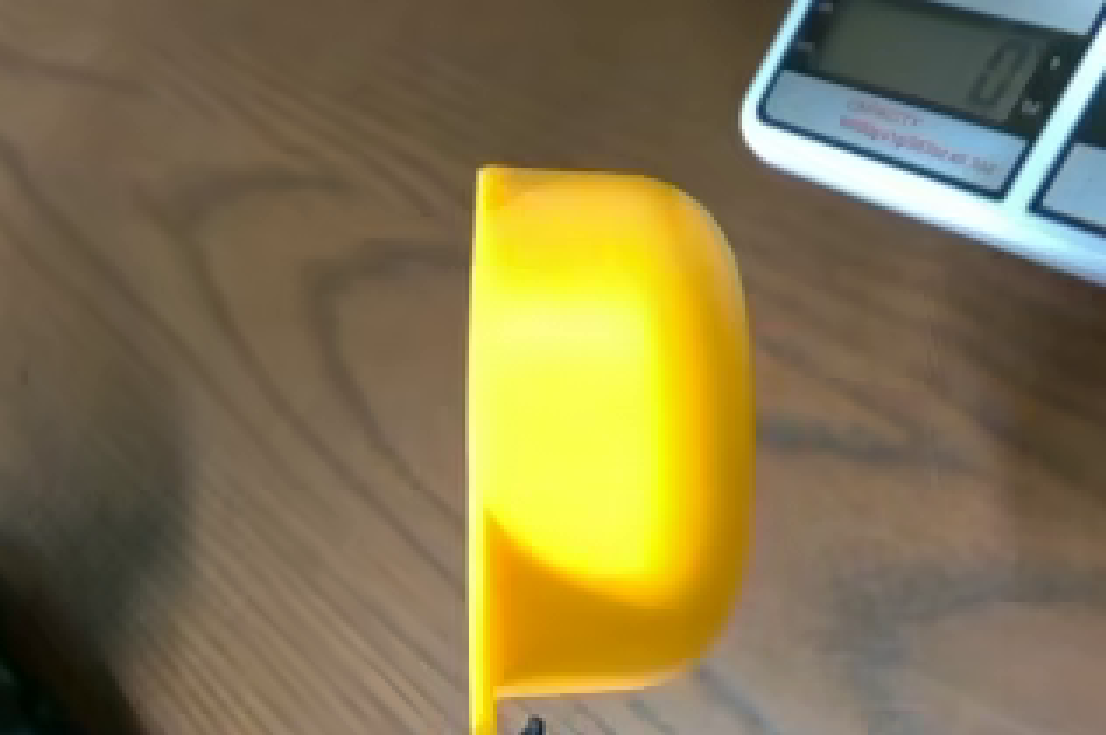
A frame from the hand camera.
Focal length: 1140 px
**What's the real length of the display, longest dimension?
(A) 6.2 inches (B) 4.2 inches (C) 2.8 inches (D) 1.9 inches**
(D) 1.9 inches

**Teleop here, how wide is the display so I can set the jaws?**
0.9 inches

**Find the distance between the display and the camera.
(A) 5.1 inches (B) 10.1 inches**
(B) 10.1 inches

